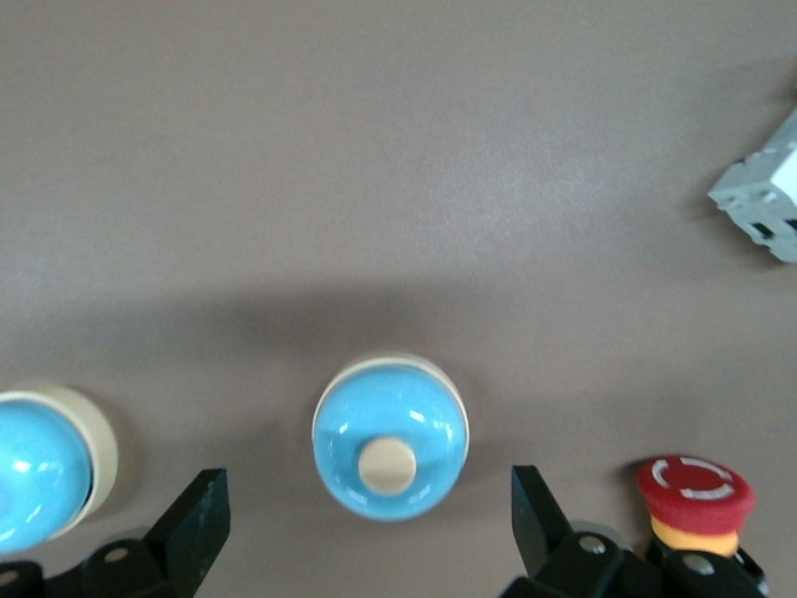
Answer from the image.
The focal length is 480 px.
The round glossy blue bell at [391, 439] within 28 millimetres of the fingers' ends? yes
